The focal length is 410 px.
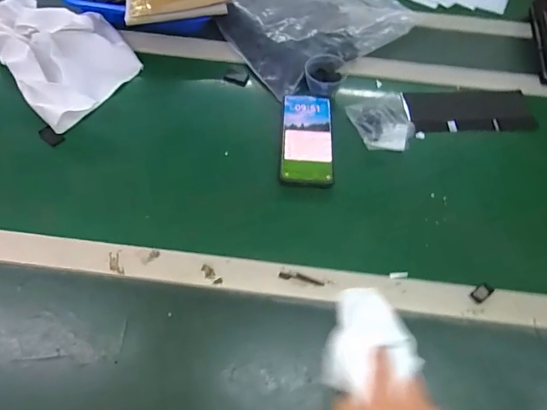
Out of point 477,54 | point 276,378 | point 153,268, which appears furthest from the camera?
point 477,54

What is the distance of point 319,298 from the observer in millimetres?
484

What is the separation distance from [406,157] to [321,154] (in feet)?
0.418

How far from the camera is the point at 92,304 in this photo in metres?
0.494

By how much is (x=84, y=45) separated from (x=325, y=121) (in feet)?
1.335

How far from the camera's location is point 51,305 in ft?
1.611

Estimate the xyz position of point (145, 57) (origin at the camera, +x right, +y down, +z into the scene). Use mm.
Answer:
(-217, -250, 699)

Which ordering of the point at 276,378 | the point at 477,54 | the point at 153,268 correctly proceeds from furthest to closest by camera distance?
1. the point at 477,54
2. the point at 153,268
3. the point at 276,378

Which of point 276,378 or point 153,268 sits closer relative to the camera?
point 276,378

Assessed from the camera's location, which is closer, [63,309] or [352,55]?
[63,309]

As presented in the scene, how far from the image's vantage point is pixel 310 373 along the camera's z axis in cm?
44.0

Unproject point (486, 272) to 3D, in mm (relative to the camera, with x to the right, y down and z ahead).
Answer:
(267, 85, 517)

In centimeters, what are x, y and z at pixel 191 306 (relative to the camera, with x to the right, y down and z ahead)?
(-9.7, 12.0, 48.9)

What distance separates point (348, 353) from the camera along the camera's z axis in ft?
1.387

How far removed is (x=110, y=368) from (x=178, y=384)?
0.080 metres

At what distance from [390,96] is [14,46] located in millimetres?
578

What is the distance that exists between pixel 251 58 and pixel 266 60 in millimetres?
27

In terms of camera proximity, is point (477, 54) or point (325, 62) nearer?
point (325, 62)

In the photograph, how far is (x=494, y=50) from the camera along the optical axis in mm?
733

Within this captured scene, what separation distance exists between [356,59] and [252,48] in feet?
0.573

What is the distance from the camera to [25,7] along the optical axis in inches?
25.90

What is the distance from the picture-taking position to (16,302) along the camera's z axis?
48.9 centimetres

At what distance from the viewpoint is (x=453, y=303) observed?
49.0 centimetres
